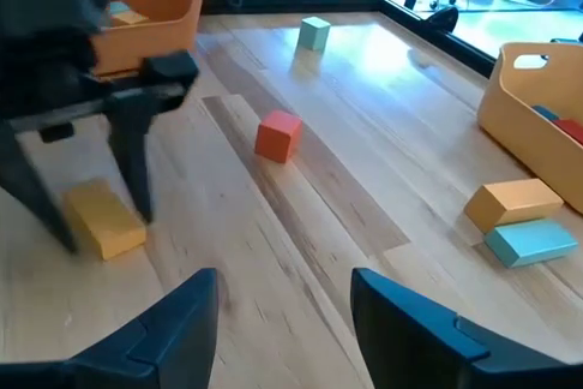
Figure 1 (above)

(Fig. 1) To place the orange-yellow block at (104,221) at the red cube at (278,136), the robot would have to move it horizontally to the right in the image.
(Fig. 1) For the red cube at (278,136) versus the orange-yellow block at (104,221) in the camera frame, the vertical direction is up.
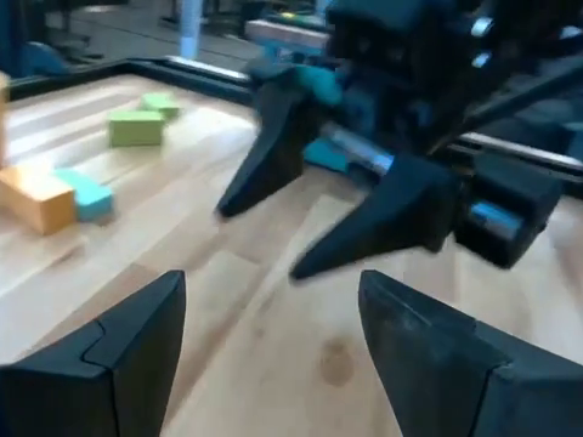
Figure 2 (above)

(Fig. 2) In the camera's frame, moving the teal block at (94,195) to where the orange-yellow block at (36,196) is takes 27 mm to the left, 3 mm down and 38 mm back.
